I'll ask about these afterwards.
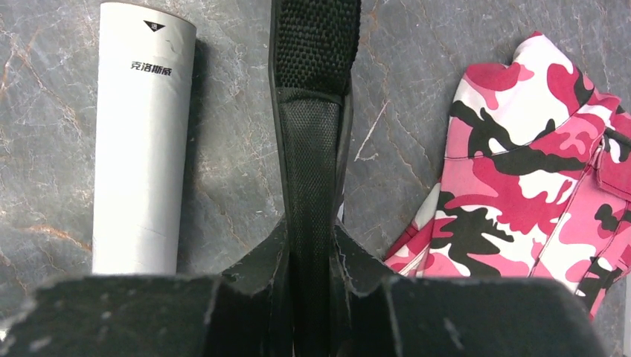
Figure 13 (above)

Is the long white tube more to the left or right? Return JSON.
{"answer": "left"}
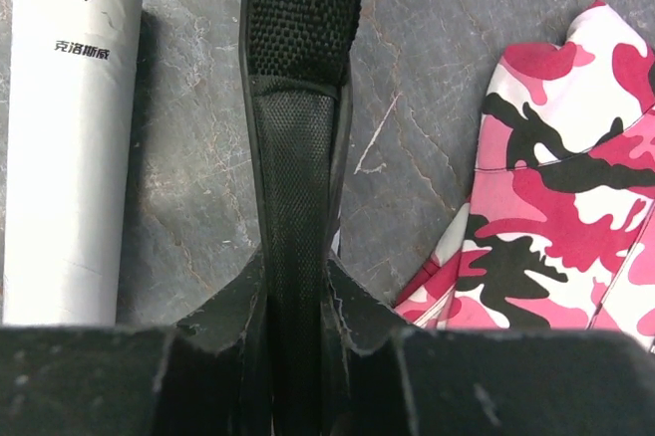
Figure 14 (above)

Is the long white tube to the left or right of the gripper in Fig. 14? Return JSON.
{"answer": "left"}
